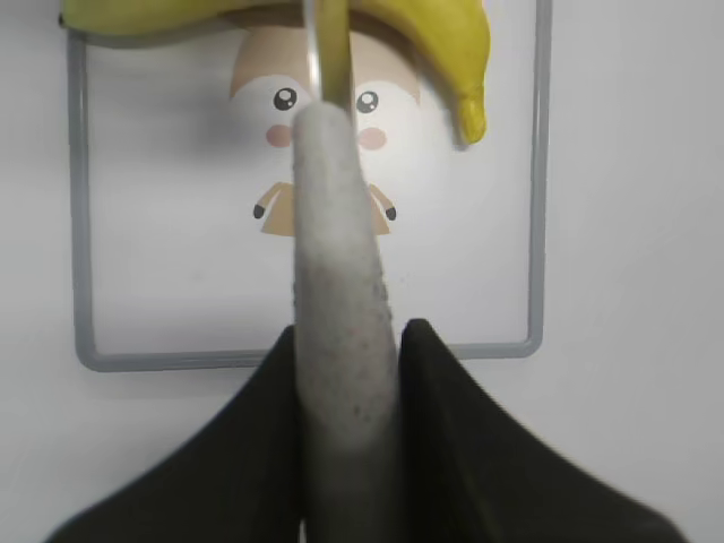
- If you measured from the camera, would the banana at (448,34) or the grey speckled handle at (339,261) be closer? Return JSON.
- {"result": "grey speckled handle"}
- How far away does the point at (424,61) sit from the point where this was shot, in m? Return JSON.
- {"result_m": 0.262}
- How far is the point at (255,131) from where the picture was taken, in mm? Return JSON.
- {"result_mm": 256}
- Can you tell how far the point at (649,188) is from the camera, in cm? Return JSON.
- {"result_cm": 28.4}
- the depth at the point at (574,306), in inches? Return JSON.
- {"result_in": 11.2}
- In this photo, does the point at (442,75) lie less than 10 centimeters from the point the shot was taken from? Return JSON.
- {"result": false}
